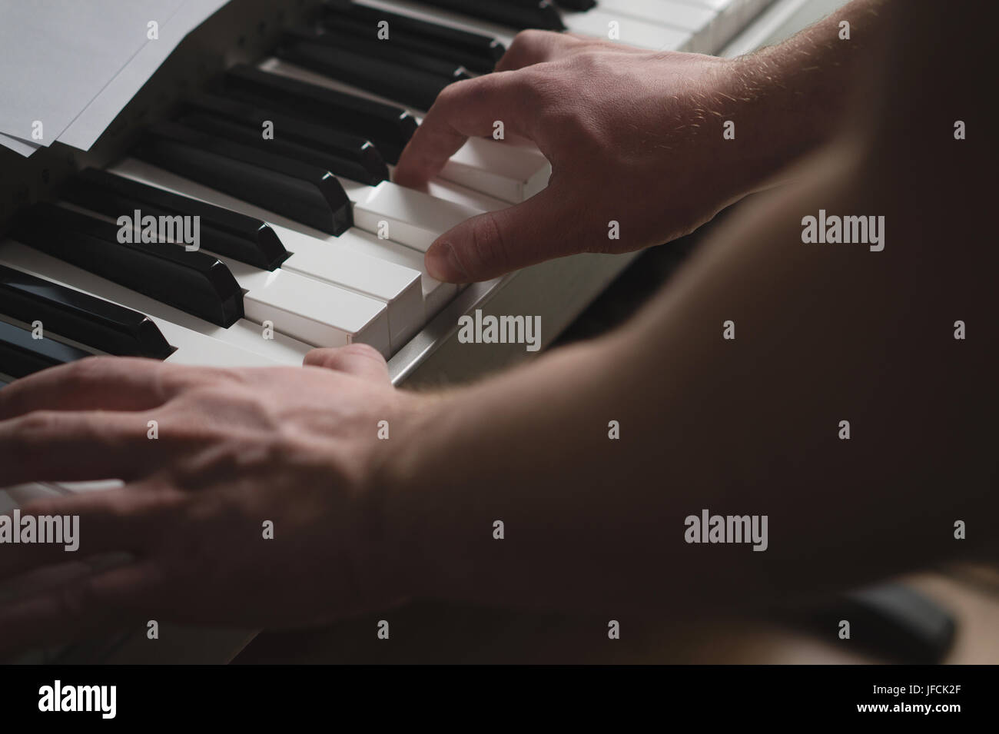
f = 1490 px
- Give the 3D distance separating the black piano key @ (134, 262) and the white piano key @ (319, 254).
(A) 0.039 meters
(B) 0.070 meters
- B
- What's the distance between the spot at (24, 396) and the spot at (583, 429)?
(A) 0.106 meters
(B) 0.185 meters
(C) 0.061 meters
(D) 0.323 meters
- B
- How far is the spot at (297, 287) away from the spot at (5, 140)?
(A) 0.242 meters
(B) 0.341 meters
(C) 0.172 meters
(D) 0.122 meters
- D
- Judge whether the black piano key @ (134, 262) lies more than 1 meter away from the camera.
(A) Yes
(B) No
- B
